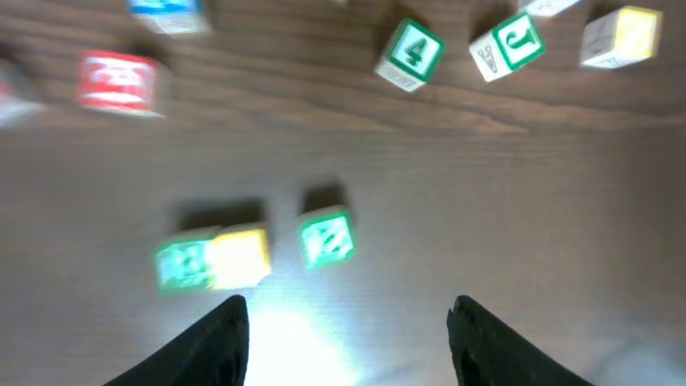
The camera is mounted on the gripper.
Is the red-lettered cube located at (122, 78) less than 0.1 m from where the fingers end?
=> no
Are my finger tips less than 0.3 m off from the green cube located at (327, 237)?
=> yes
